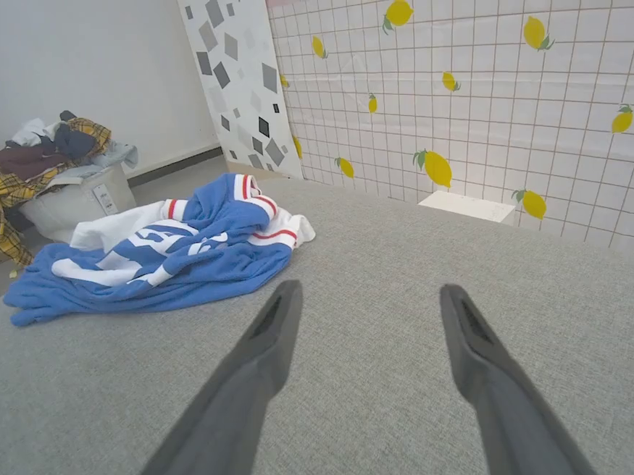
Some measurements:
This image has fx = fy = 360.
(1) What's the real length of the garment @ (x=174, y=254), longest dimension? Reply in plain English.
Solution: The physical length of the garment @ (x=174, y=254) comes to roughly 27.2 cm.
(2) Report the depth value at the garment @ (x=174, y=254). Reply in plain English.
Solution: In this image, the depth of the garment @ (x=174, y=254) is roughly 29.6 cm.
